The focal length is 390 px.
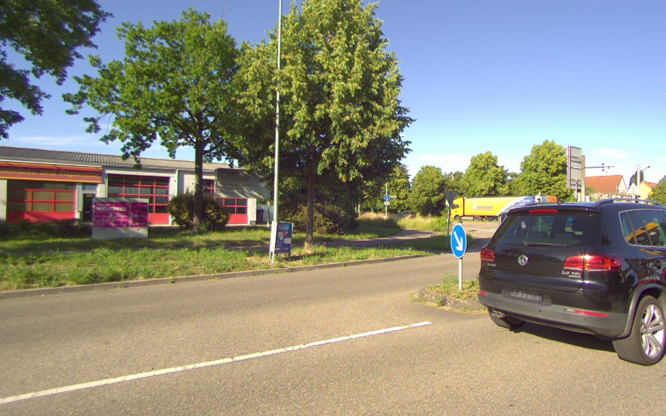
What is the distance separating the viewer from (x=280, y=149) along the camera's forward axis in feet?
44.9

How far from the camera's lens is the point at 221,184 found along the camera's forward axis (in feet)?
73.6

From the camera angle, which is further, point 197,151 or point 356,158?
point 197,151

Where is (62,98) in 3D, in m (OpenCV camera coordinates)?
(-11.21, -4.38, 16.73)

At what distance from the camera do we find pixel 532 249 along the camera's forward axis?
4322 mm

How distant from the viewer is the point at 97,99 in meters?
17.2

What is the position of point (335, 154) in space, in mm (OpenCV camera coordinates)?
(89, -1671, 12650)

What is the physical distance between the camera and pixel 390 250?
14740 mm

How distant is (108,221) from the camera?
16469 mm

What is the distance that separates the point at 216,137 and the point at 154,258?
439 inches

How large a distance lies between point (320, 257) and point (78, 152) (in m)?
26.7

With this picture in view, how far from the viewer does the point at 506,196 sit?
57.1 m

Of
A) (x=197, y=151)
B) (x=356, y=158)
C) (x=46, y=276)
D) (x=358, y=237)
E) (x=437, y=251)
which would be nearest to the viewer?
(x=46, y=276)

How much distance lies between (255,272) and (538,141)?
6262 centimetres

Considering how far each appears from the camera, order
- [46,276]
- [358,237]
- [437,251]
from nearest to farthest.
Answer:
[46,276]
[437,251]
[358,237]

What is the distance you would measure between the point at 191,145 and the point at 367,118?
11328 millimetres

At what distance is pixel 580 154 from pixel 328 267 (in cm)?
3024

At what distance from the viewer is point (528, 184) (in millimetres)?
60587

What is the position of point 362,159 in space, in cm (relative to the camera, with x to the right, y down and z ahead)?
(93, -146, 1236)

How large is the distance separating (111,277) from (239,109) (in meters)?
5.54

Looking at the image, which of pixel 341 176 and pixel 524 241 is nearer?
pixel 524 241

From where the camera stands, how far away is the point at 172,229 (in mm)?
19637
